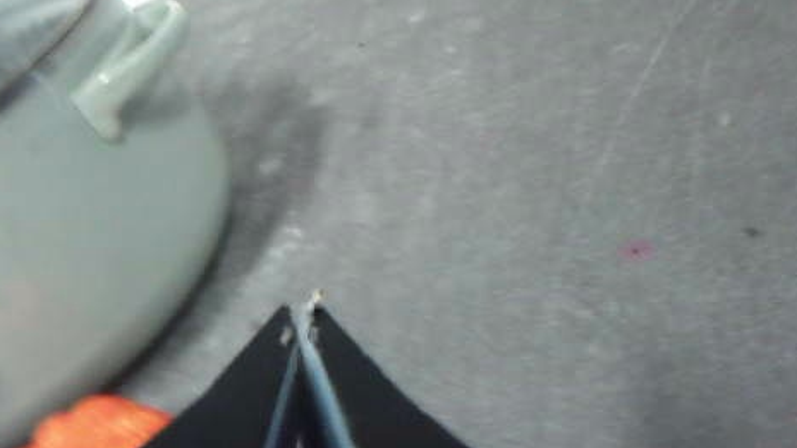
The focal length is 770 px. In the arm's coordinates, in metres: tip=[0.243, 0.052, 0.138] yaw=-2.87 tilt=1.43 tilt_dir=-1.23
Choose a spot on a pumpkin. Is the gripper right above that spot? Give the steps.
Pumpkin: at (90, 435)
Where the gripper would land: below the image
Gap right in the image ≈ -0.110 m
Gap up in the image ≈ 0.075 m
Image right, in the arm's axes = (cos(yaw), sin(yaw)) = (cos(-2.87), sin(-2.87)) = (-0.963, -0.268)
Image up, in the arm's axes = (-sin(yaw), cos(yaw)) = (0.268, -0.963)
Move = gap right · image right + gap up · image up = -0.110 · (-0.963, -0.268) + 0.075 · (0.268, -0.963) = (0.126, -0.043) m
New position = tip + move = (0.243, 0.052) + (0.126, -0.043) = (0.369, 0.009) m
Distance to move = √(0.126² + (-0.043)²) = 0.133 m
Lined up (within 0.02 m)? 0.133 ≥ 0.02, so no
